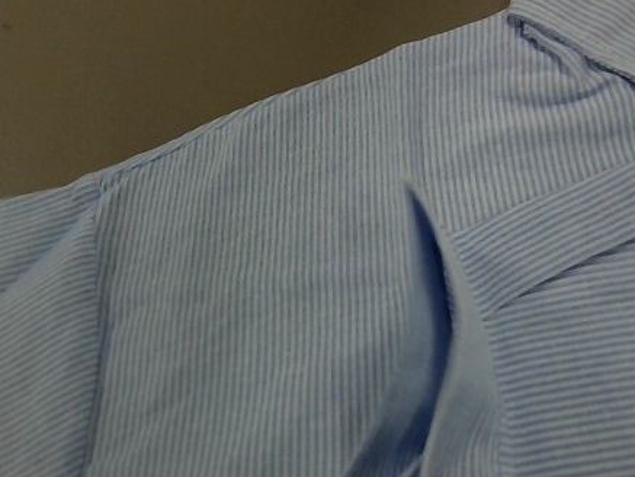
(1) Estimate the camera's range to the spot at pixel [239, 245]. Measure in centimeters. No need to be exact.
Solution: 24 cm
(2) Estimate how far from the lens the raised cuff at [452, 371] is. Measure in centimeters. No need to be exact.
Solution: 18 cm
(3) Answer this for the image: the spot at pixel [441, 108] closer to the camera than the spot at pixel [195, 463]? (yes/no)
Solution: no
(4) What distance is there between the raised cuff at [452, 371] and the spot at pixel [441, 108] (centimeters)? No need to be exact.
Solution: 11 cm
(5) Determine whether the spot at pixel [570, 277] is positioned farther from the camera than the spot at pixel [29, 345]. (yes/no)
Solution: no
